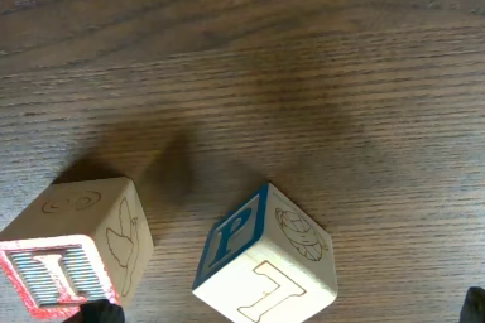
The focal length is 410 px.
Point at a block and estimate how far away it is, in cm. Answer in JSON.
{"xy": [265, 281], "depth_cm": 11.2}
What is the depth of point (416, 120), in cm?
11.9
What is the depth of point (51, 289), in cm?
11.8
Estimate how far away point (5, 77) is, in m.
0.118
